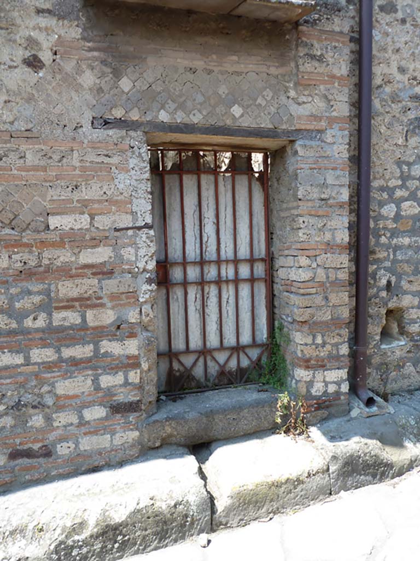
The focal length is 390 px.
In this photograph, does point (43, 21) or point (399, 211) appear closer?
point (43, 21)

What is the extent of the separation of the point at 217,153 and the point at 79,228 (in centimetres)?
144

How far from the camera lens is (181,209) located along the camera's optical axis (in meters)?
3.45

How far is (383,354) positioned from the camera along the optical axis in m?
3.92

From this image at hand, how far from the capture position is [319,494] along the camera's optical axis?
3.01 metres

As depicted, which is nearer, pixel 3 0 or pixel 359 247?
pixel 3 0

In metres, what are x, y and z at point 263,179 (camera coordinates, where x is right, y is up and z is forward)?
(0.50, 0.94, 3.68)

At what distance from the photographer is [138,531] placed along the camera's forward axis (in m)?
2.59

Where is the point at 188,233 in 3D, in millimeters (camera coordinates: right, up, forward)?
(-187, 416, 3506)

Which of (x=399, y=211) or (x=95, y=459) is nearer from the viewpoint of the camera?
(x=95, y=459)

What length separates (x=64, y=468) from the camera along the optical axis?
2.89m

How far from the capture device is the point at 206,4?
2727 mm

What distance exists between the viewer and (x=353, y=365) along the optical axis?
3.77m

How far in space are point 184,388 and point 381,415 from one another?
1807 millimetres

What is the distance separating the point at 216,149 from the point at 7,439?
2819mm

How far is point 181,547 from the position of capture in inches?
104

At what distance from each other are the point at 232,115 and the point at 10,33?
162 centimetres

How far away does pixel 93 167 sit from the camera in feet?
9.31

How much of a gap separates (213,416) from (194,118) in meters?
2.36

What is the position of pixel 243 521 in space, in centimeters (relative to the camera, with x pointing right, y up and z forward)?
(24, -171, 281)

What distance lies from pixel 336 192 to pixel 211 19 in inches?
65.2
